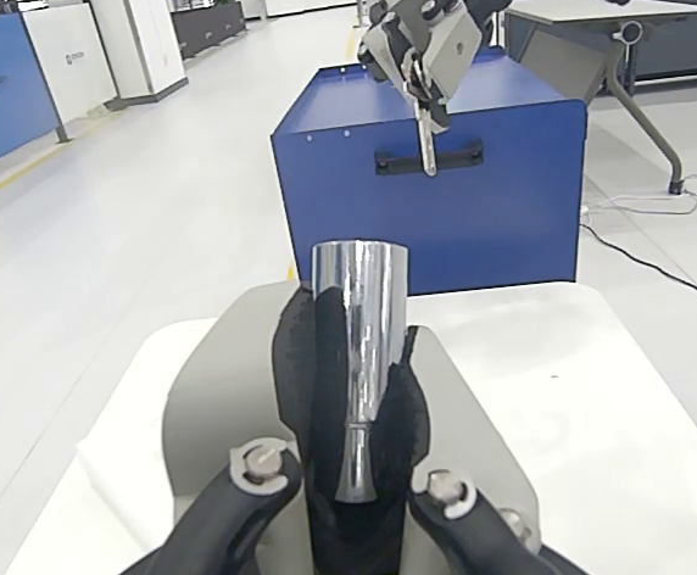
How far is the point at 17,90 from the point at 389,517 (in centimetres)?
533.1

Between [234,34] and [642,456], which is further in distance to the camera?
[234,34]

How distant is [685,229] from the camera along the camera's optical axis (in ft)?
7.435

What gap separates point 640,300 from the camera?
1.870 m

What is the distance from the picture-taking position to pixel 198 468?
0.094 metres

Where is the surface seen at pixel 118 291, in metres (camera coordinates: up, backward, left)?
(-0.018, -2.409, 0.941)

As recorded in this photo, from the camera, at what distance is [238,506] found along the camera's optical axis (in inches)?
3.29

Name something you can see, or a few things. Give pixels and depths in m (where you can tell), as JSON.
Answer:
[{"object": "small metal key", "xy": [424, 144]}, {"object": "chrome cylinder", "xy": [357, 322], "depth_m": 0.115}, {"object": "blue cabinet", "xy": [469, 225], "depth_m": 0.813}]

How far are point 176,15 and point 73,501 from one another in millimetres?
6897

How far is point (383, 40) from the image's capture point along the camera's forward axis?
32.7 cm

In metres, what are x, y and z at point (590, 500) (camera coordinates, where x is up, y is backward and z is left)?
(-0.168, -0.444, -0.192)

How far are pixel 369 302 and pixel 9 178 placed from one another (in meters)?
5.088

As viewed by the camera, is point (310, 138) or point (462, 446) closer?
point (462, 446)

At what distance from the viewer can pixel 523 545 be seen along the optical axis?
7.8 centimetres

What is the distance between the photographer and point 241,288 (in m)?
2.279

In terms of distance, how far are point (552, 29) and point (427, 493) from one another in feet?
9.716

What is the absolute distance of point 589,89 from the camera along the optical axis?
93.56 inches

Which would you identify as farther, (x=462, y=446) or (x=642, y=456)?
(x=642, y=456)
